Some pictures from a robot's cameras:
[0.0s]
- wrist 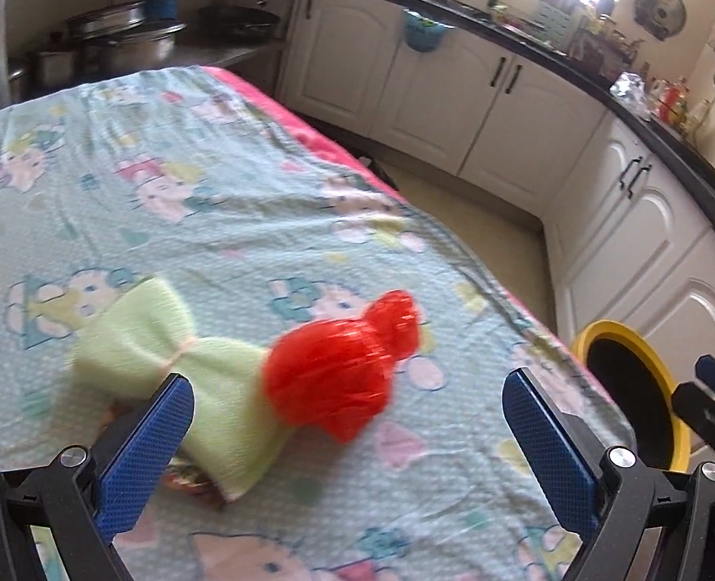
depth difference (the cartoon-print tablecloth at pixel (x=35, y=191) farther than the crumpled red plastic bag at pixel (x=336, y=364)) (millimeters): 71
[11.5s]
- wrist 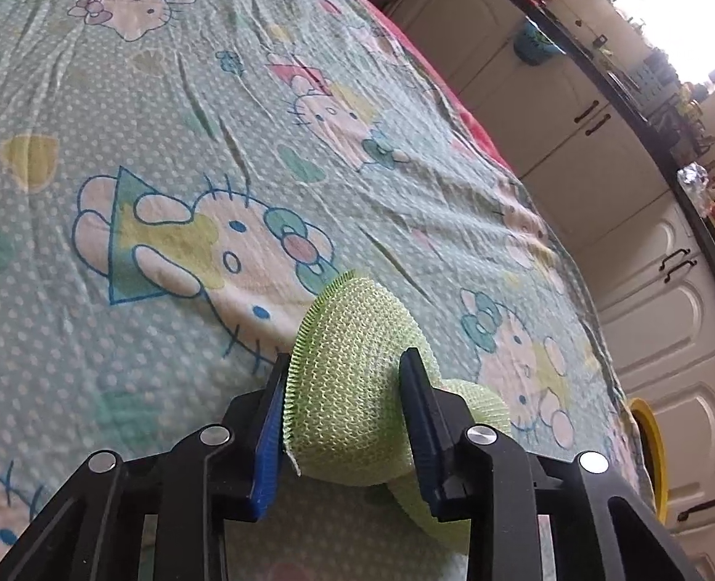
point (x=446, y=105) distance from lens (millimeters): 343
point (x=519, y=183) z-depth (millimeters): 333
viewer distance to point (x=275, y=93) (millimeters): 218
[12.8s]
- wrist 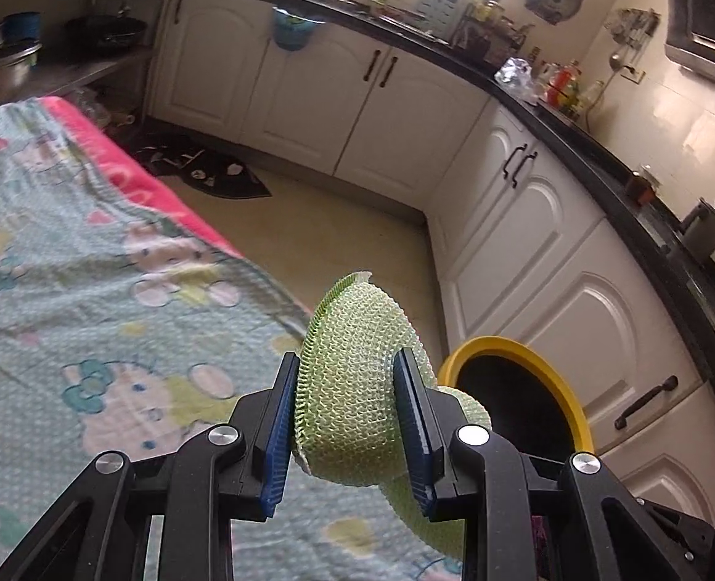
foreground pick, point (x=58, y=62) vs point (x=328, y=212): point (x=58, y=62)
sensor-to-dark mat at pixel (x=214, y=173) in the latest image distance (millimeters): 1324
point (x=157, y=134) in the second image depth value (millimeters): 157
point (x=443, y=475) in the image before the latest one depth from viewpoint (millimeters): 70
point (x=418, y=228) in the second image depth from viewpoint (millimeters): 233
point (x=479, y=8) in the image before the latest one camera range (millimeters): 1014
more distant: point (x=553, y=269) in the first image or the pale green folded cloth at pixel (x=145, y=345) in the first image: point (x=553, y=269) in the first image
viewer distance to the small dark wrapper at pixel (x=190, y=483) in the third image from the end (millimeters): 166
